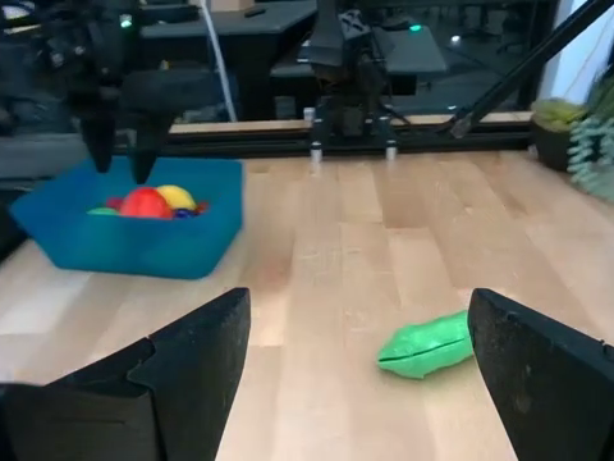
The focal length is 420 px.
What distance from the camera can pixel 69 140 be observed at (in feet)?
10.625

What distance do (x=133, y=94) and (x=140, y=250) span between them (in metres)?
0.129

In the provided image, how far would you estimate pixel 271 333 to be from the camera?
1.025 feet

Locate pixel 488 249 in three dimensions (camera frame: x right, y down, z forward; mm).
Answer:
(173, 18, 387)

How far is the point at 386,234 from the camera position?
41.7 centimetres

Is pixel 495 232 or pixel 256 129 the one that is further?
pixel 256 129

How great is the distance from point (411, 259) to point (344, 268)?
0.207ft

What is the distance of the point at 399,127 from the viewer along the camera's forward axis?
625 mm

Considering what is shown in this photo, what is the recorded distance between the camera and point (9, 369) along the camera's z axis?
0.982 ft

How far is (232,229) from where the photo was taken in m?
0.414

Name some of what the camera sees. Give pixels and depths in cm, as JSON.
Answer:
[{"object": "green cucumber", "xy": [426, 346], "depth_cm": 26.1}]

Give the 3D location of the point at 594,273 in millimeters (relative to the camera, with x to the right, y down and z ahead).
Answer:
(250, 37, 346)

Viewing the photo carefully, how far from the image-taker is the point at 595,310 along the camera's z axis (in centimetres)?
30.9

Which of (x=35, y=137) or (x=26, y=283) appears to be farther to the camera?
(x=35, y=137)

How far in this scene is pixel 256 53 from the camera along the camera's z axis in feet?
2.766

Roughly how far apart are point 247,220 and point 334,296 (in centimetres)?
15.9

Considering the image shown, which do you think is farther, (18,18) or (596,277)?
(596,277)

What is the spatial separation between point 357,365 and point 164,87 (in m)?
0.252
